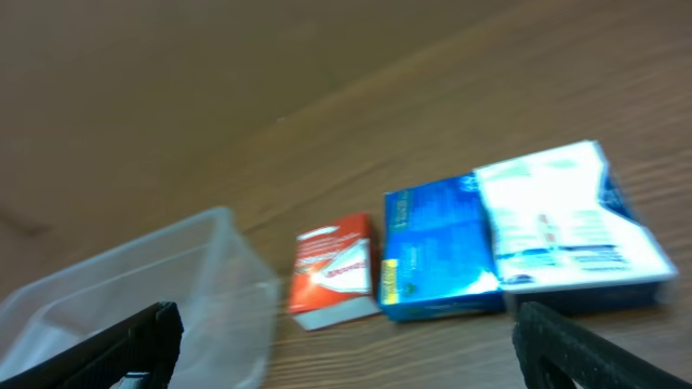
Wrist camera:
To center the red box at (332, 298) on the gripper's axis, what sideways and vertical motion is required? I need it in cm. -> The alignment correction needed for the red box at (332, 298) in gripper coordinates is 0.9 centimetres to the left and 10.8 centimetres down.
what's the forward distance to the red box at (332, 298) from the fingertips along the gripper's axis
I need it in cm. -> 13.2 centimetres more.
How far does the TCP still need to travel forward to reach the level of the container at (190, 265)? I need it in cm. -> About 22.3 centimetres, forward only.
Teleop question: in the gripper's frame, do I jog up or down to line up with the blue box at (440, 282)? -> To aim directly at the blue box at (440, 282), the end effector must shift, in its own frame, down.
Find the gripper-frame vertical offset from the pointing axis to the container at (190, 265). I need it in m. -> The up/down move of the end effector in its own frame that lines it up with the container at (190, 265) is 0.145 metres down.
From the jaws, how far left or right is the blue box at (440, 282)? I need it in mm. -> Best guess: 63 millimetres to the right.
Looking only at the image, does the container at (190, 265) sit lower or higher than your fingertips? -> The container at (190, 265) is higher in the image.
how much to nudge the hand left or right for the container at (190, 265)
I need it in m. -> For the container at (190, 265): 0.158 metres to the left.
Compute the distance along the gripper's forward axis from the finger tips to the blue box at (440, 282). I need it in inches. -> 4.4 inches along the approach axis.
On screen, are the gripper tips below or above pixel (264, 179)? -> The gripper tips appear below pixel (264, 179) in the shot.
